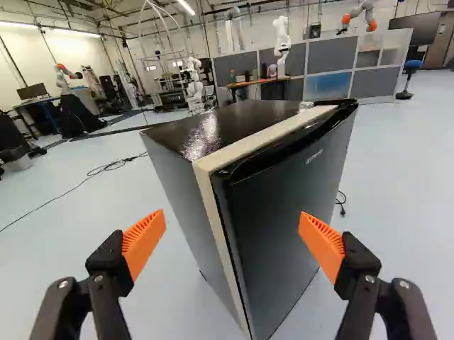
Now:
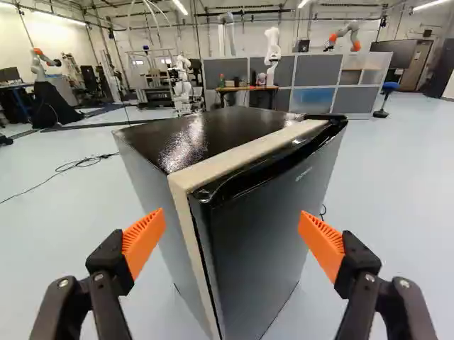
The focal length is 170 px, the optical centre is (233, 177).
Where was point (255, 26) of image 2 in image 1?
[262, 17]
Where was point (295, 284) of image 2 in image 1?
[316, 268]
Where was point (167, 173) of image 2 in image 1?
[191, 160]
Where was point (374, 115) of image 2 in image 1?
[396, 97]
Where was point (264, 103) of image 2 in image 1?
[277, 95]
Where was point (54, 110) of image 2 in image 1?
[80, 120]
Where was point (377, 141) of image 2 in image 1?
[400, 124]
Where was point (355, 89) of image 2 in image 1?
[373, 71]
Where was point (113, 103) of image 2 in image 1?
[131, 109]
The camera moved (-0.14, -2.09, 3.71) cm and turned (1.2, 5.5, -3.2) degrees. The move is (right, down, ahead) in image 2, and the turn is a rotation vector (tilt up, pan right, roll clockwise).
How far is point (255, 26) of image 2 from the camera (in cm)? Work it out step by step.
Same point in image 1: (262, 17)
Lens distortion: small
Without the rotation = (262, 17) rotated by (-1.2, -5.5, 3.2) degrees = (254, 27)
Shift in x = 254 - 255 = -1 px, too small to triangulate
Depth ≈ 626.8 cm
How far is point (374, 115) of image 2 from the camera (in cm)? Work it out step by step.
Same point in image 1: (396, 97)
Lens distortion: small
Without the rotation = (396, 97) rotated by (-1.2, -5.5, 3.2) degrees = (370, 115)
Shift in x = 370 - 374 = -4 px, too small to triangulate
Depth ≈ 374.6 cm
